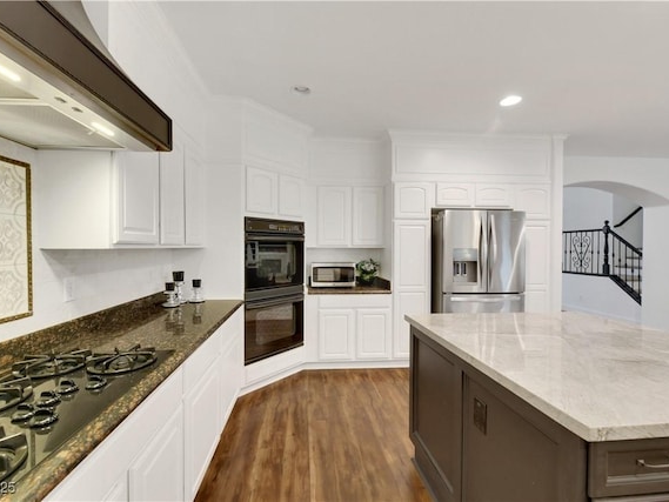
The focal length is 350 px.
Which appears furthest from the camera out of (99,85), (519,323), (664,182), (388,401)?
(664,182)

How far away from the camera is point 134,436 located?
3.52ft

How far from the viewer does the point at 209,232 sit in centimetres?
307

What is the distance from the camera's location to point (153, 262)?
2660 millimetres

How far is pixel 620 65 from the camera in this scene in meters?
2.54

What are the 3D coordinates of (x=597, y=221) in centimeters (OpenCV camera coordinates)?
(629, -70, 861)

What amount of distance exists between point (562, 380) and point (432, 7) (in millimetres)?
1898

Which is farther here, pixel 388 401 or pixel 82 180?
pixel 388 401

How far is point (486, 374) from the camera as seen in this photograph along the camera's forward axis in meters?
1.38

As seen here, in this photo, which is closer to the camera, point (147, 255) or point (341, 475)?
point (341, 475)

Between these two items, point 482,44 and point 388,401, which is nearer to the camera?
point 482,44

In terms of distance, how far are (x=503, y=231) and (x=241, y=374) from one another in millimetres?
3010

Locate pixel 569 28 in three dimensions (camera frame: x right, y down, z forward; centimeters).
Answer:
(138, -130, 211)

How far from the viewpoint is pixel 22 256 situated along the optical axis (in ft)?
4.78

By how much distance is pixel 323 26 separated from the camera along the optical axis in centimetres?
207

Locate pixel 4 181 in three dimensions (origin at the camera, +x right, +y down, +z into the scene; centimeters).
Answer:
(-131, -28, 137)

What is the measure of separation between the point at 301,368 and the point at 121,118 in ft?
10.6

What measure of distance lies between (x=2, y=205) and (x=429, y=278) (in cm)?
359

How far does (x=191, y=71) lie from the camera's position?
8.39ft

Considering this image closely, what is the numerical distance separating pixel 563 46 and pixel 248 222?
2.61 metres

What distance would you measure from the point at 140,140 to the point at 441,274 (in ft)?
10.5

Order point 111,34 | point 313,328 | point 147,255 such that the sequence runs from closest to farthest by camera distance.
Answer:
point 111,34
point 147,255
point 313,328

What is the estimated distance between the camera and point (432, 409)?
196 cm
